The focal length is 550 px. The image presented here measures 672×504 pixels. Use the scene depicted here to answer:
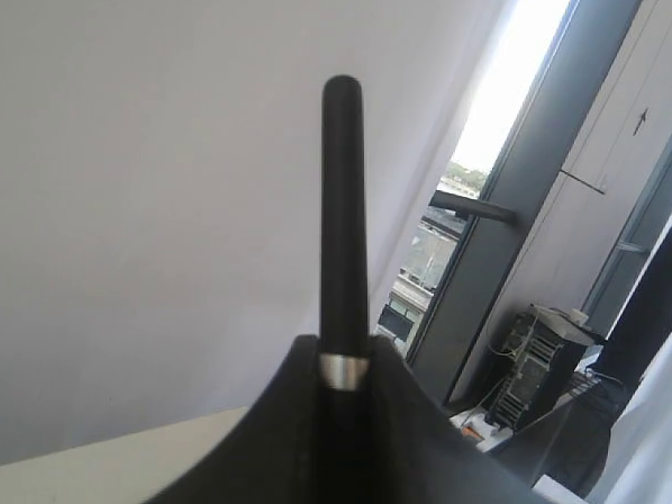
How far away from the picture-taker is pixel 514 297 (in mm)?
2174

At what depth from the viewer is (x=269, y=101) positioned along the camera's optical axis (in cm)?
44.2

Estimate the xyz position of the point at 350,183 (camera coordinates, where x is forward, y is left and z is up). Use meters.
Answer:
(0.112, -0.003, 0.014)

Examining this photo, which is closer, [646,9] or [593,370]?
[646,9]

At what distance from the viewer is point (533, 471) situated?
1.943 meters

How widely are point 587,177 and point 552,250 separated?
322mm

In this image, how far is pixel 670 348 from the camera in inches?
70.16

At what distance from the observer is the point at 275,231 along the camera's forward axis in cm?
51.1

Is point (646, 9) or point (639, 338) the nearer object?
point (646, 9)

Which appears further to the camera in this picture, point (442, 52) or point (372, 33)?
point (442, 52)

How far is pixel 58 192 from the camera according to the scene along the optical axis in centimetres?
35.1

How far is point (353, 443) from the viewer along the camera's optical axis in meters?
0.092

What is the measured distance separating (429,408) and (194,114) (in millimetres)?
354

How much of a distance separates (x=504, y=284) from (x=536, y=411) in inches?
22.19

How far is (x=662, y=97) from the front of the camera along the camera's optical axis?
2.490m

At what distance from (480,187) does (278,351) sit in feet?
5.543

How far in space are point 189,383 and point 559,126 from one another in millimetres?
1821

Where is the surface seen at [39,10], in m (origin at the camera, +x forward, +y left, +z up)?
(0.297, 0.160, 0.131)

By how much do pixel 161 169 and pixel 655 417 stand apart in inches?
75.11

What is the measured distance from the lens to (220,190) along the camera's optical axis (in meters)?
0.445

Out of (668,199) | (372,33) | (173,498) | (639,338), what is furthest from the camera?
(668,199)

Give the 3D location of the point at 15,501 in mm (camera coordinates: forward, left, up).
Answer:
(331, 187, -145)

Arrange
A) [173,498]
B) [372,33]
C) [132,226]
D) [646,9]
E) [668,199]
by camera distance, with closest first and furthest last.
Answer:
[173,498]
[132,226]
[372,33]
[646,9]
[668,199]
